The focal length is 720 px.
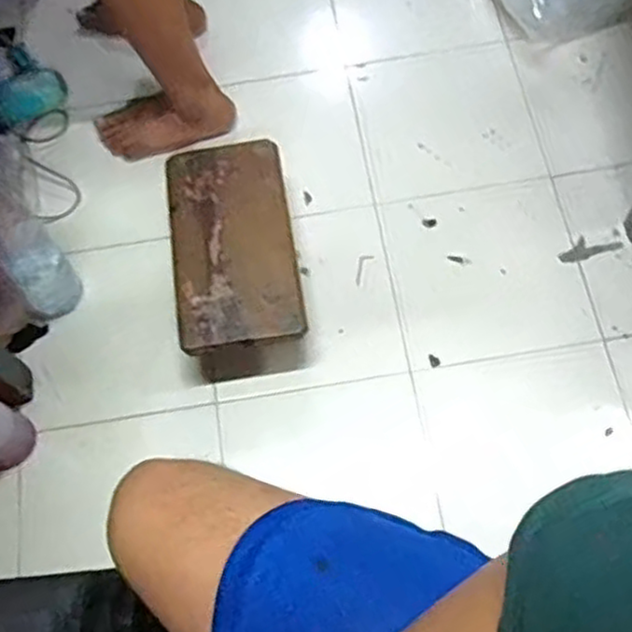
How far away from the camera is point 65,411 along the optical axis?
3.689ft

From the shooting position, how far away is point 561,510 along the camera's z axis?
1.025 feet

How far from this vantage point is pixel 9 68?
141.8 cm

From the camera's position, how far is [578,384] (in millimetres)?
1094

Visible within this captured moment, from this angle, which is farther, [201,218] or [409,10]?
[409,10]

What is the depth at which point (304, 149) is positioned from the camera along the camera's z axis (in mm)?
1292

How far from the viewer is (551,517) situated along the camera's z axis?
1.033 ft

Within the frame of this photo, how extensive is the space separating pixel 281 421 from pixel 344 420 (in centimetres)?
9.3

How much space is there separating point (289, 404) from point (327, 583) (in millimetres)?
594

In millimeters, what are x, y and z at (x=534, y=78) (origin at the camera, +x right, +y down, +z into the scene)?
(409, -443, 1355)

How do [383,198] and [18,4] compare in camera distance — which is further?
[18,4]

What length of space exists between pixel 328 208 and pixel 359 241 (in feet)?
0.292

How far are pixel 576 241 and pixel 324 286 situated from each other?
0.424 metres

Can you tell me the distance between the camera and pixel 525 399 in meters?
1.089

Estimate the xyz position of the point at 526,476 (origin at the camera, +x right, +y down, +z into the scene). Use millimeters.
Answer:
(307, 234, 1042)

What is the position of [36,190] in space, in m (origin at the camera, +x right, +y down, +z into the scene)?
(-0.487, -0.218, 1.274)

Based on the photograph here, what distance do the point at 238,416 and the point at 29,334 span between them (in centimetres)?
37.4

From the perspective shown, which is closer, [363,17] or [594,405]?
[594,405]

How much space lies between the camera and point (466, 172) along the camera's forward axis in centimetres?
127.0

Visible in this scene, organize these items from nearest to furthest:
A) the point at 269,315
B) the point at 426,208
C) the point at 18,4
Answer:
the point at 269,315, the point at 426,208, the point at 18,4

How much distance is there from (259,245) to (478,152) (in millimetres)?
463

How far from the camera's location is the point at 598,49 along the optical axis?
4.440ft

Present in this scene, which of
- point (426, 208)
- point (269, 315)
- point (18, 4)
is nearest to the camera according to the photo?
point (269, 315)
